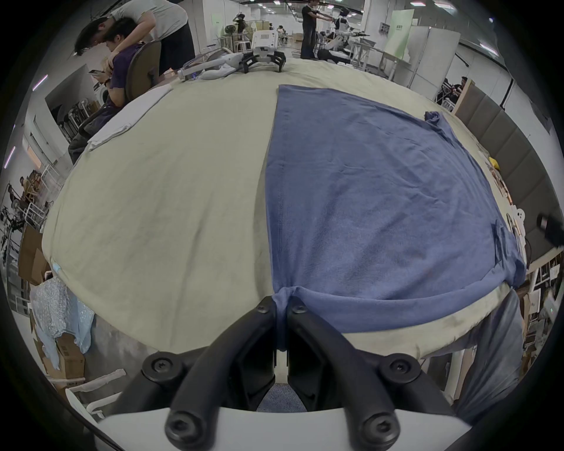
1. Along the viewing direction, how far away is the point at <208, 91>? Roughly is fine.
Approx. 33 centimeters.
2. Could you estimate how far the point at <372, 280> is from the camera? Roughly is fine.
Approx. 15 centimeters.
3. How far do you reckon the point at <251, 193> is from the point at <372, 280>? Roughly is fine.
Approx. 16 centimeters.
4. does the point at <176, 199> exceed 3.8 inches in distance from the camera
Yes.
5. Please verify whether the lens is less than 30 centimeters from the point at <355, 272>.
Yes.
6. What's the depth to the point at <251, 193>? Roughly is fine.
Approx. 18 centimeters.
